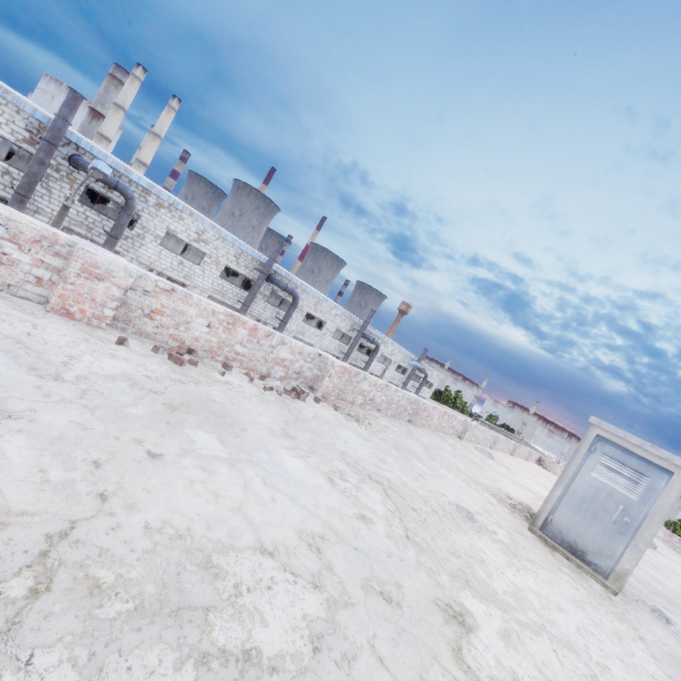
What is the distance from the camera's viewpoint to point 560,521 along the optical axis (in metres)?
6.05

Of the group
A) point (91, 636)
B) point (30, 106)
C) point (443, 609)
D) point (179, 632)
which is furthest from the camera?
point (30, 106)

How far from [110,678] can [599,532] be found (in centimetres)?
700

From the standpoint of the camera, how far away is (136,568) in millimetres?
1614

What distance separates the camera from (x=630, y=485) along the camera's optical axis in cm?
568

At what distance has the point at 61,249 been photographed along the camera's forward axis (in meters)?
3.76

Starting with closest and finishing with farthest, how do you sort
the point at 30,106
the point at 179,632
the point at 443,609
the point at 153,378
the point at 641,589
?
the point at 179,632 < the point at 443,609 < the point at 153,378 < the point at 641,589 < the point at 30,106

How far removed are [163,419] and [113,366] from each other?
93 cm

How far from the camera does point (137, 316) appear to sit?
14.8 ft

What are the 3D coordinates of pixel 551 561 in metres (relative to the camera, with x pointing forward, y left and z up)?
(5.29, -3.16, -3.32)

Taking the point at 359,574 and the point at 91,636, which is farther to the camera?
the point at 359,574

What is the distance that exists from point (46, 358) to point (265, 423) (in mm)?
2185

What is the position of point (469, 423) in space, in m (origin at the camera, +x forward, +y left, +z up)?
(13.85, -5.07, -3.27)

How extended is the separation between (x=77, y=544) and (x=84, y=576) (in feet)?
0.56

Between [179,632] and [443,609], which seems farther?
[443,609]

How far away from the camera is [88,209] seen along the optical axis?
19098mm

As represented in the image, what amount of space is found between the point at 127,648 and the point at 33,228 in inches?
156

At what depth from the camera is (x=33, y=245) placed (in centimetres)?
360

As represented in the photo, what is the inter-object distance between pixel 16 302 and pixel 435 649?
4729mm

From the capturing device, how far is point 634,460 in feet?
18.8

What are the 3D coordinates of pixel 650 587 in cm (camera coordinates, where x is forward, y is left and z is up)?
(742, -652, -520)

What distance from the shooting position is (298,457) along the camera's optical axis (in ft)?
12.4

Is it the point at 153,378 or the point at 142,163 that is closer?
the point at 153,378
